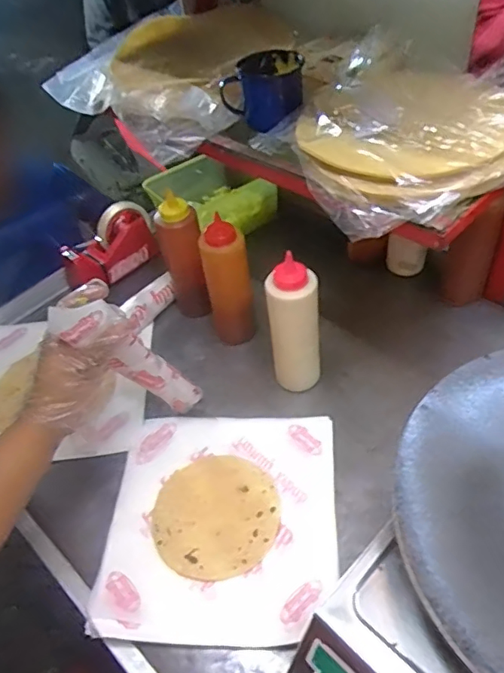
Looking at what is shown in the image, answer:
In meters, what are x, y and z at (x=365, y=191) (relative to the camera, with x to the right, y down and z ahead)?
(0.106, -0.136, 0.509)

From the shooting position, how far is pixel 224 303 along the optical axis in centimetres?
78.0

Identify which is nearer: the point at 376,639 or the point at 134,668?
the point at 376,639

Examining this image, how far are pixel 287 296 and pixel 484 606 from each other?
0.356 m

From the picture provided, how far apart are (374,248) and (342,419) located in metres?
0.341

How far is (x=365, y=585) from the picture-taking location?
448 millimetres

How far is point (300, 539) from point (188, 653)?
156mm

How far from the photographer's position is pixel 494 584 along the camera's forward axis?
1.330ft

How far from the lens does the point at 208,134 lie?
66.0 centimetres

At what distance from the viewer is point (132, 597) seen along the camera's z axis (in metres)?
0.563

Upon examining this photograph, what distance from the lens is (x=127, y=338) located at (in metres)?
0.566

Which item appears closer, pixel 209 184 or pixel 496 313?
pixel 496 313

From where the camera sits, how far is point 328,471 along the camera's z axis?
0.650 meters

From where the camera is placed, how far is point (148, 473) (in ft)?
2.202

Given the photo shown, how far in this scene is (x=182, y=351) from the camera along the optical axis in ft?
2.710

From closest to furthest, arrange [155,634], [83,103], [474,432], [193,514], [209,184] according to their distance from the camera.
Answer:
[474,432]
[155,634]
[193,514]
[83,103]
[209,184]

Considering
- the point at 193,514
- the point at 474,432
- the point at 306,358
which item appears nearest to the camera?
the point at 474,432

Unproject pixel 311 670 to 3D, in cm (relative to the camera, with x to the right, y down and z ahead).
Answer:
(4.9, 27.4, 44.8)

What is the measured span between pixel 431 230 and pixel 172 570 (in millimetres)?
436

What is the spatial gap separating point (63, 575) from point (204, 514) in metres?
0.166

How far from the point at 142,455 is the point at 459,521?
1.291 feet

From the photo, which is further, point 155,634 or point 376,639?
point 155,634

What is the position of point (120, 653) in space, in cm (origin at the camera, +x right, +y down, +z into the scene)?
(-12.8, 31.0, 53.1)
